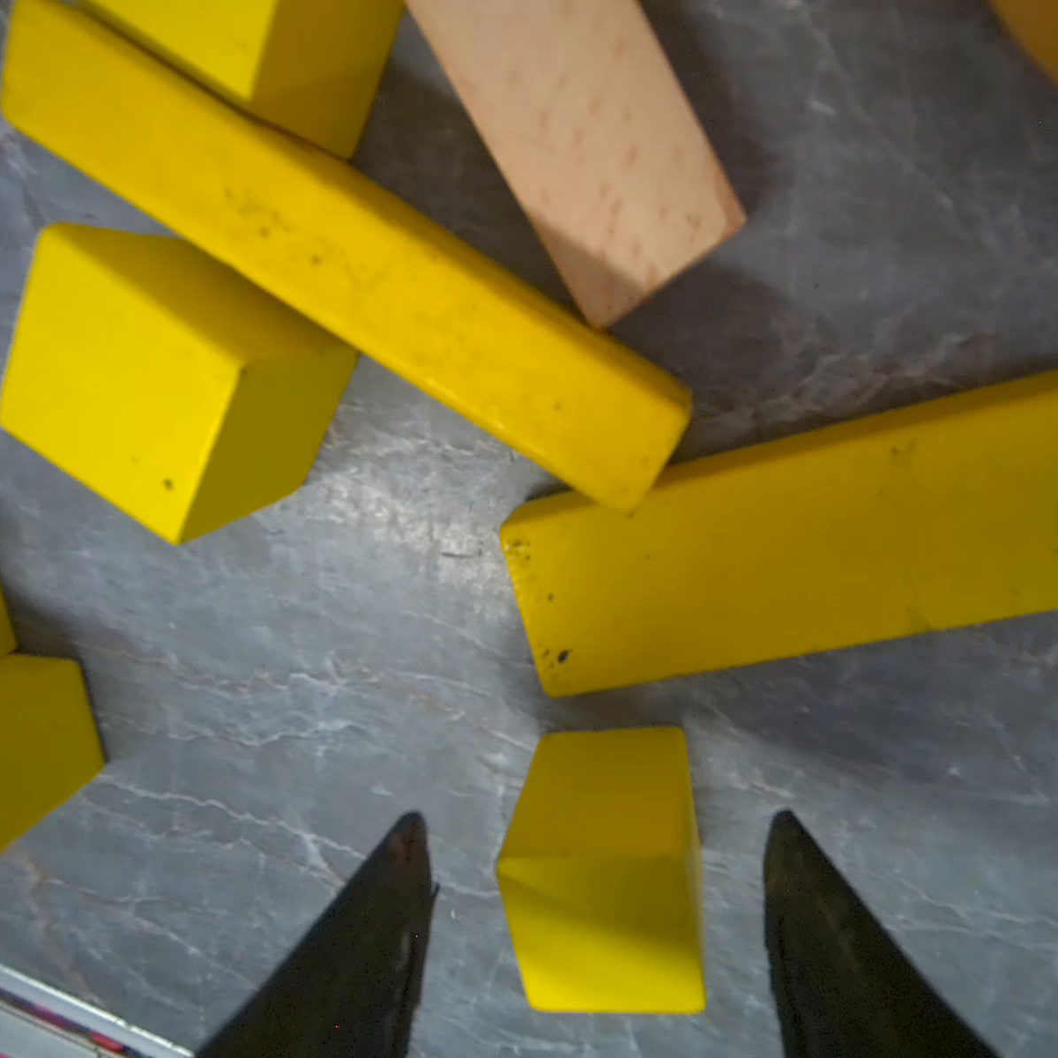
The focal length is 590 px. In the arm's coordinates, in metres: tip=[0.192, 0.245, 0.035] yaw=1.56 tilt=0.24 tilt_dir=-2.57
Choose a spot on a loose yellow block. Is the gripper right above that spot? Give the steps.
Loose yellow block: pixel (601, 881)
Going straight down, the gripper lands at: (593, 853)
Offset right in the picture ≈ 0.002 m
Offset up in the picture ≈ -0.001 m
Picture right, in the arm's axes = (cos(yaw), sin(yaw)) = (cos(1.56), sin(1.56)) = (0.011, 1.000)
Picture up, in the arm's axes = (-sin(yaw), cos(yaw)) = (-1.000, 0.011)
Move = offset right × picture right + offset up × picture up = 0.002 × (0.011, 1.000) + (-0.001) × (-1.000, 0.011) = (0.001, 0.002) m
Target = tip + move = (0.192, 0.245) + (0.001, 0.002) = (0.193, 0.247) m
Distance to move = √(0.001² + 0.002²) = 0.002 m
Lined up (within 0.02 m)? 0.002 < 0.02, so yes
